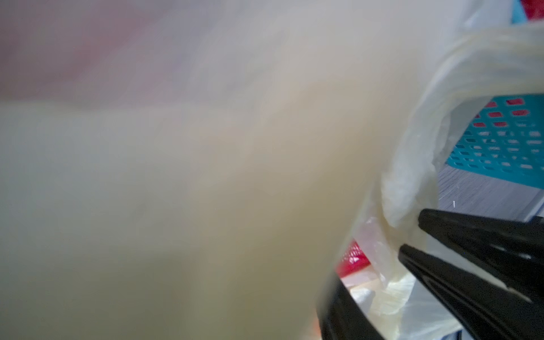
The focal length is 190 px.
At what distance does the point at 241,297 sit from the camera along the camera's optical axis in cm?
12.6

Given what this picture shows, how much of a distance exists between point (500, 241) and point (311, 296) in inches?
3.80

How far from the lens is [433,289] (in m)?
0.082

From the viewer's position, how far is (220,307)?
0.065 m

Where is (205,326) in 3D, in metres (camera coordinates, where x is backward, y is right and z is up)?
(-0.058, -0.021, -0.046)

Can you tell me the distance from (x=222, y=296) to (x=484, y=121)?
0.209 metres

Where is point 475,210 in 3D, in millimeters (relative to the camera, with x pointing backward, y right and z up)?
(-262, 277, -59)

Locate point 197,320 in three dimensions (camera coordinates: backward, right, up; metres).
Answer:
(-0.116, -0.048, -0.090)

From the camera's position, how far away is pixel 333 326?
6.6 cm

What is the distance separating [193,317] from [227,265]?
0.108 feet

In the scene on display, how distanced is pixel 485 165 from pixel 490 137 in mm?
56

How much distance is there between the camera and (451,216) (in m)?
0.093

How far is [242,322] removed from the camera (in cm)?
12.3

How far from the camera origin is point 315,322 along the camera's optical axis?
0.115 metres

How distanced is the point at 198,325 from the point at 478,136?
0.257 metres

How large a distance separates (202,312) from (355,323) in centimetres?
10.0

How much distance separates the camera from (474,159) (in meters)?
0.199

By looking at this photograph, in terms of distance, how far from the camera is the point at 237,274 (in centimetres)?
8.1
